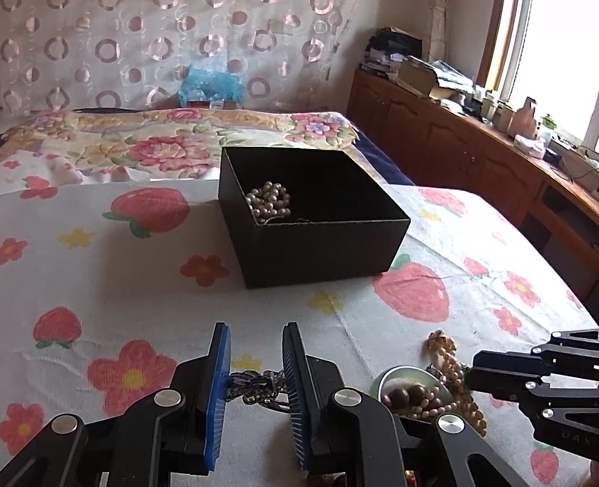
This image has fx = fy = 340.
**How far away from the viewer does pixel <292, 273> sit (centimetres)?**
Maybe 24.5 cm.

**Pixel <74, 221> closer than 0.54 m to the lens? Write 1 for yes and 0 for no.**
1

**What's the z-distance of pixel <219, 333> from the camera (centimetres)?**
10.9 cm, roughly.

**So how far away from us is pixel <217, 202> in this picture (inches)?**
I'd estimate 12.7 in.

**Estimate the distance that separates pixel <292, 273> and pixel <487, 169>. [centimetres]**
About 142.9 cm apart.

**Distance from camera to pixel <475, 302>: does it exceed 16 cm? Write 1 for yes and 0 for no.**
1

